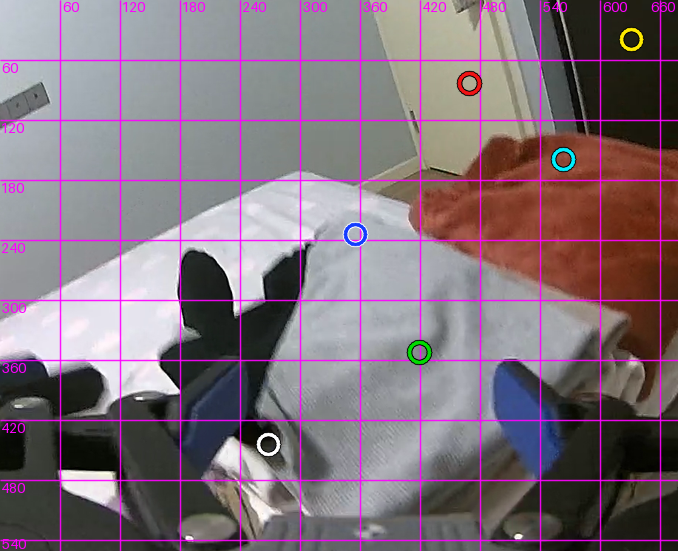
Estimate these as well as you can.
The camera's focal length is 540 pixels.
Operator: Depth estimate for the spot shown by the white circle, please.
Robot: 33.1 cm.
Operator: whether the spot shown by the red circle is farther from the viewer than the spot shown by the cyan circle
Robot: Yes.
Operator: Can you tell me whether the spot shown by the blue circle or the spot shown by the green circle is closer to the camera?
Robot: The spot shown by the green circle.
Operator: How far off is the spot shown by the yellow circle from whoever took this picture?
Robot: 127.0 cm.
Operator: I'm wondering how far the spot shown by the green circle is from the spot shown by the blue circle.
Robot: 14.1 cm.
